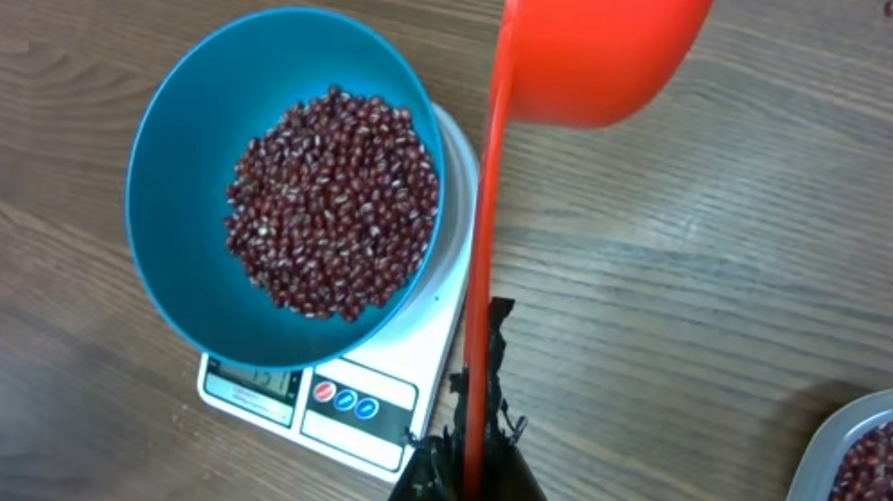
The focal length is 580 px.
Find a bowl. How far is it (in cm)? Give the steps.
Location: (291, 51)
Edges: (285, 8), (285, 369)
Size in the image = 369 - 8 = 361 px
True size ≈ 16.7 cm
Depth = focal length × true size / size in the image = 580 × 16.7 / 361 = 26.8 cm
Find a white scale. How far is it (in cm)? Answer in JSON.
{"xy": [338, 408], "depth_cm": 34.2}
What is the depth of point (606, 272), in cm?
32.7
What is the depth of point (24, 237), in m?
0.435
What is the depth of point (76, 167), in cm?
42.8
